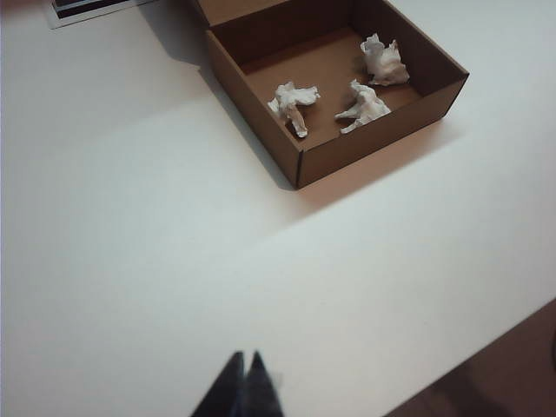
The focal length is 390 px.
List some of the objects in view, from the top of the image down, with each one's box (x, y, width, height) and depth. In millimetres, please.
1. brown cardboard box: [194, 0, 274, 188], 463 mm
2. crumpled white tissue: [361, 34, 48, 52], 447 mm
3. crumpled white tissue: [335, 80, 56, 54], 407 mm
4. crumpled white tissue: [268, 82, 53, 56], 414 mm

